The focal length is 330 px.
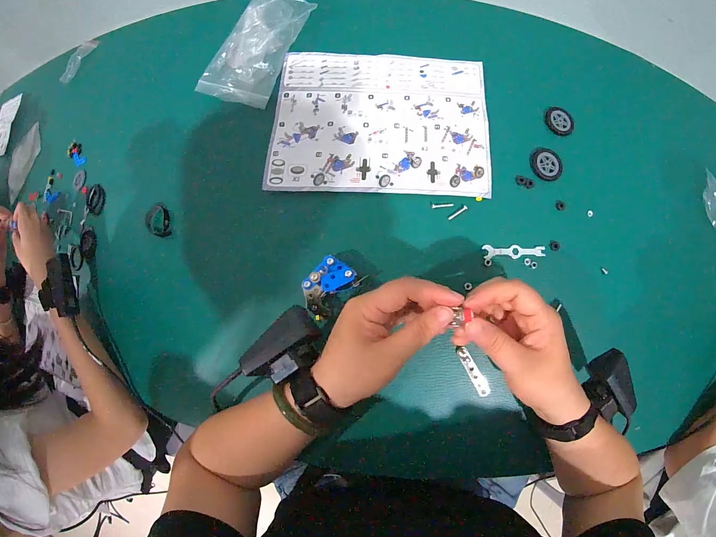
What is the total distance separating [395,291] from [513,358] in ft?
0.326

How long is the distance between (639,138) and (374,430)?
1.592 ft

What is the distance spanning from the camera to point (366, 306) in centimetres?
22.8

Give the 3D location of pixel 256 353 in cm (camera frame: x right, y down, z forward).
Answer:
(-8.2, 6.9, 25.1)

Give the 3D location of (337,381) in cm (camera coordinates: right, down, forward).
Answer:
(-1.6, 8.2, 23.1)

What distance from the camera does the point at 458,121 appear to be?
30.9cm

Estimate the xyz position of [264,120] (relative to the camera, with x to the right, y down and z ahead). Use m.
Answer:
(-0.107, -0.159, 0.325)

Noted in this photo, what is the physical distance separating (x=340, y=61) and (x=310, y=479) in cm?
53.3

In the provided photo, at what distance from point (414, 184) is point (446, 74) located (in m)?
0.142

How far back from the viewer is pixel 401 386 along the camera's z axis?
0.315m

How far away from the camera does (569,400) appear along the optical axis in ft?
0.689

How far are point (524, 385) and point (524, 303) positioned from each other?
6.3cm

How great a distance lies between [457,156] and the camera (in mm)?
308

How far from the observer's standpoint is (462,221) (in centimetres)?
30.5

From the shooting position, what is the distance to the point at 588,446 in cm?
21.5

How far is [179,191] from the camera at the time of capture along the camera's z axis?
329mm

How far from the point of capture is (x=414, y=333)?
227mm

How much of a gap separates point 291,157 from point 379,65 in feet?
0.470
